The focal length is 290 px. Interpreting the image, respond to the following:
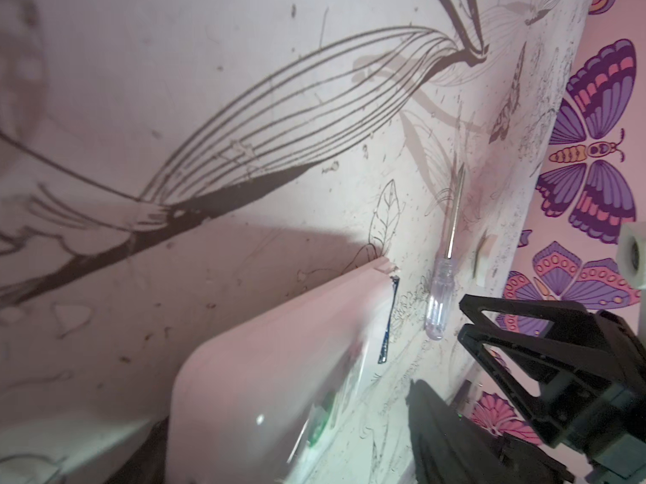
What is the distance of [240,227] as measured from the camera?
8.8 centimetres

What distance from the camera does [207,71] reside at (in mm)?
68

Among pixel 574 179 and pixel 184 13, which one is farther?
pixel 574 179

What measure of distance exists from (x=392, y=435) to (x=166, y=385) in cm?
26.7

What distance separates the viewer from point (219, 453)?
0.06m

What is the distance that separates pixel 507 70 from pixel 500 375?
227 millimetres

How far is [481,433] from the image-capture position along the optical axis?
457mm

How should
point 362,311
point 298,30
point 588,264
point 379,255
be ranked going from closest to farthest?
point 298,30 < point 362,311 < point 379,255 < point 588,264

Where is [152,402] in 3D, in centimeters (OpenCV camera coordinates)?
(-4.9, 4.3, 8.2)

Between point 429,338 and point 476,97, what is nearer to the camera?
point 476,97

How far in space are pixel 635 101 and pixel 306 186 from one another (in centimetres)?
70.0

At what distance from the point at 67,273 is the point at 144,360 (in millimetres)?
30

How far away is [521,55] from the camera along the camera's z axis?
0.858 feet

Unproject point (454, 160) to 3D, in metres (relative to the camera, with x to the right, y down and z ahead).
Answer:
(0.094, -0.055, 0.208)

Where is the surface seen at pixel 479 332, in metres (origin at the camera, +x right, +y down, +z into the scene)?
(0.112, 0.061, 0.213)

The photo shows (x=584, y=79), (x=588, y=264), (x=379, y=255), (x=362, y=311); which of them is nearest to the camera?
(x=362, y=311)

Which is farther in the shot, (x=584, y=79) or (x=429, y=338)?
(x=584, y=79)

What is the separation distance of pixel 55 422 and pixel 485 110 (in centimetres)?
28.5

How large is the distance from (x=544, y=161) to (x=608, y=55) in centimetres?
18.0

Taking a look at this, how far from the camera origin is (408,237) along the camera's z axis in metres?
0.18

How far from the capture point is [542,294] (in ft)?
2.09

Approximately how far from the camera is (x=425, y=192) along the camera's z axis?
185 mm

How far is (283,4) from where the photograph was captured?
7.7 cm
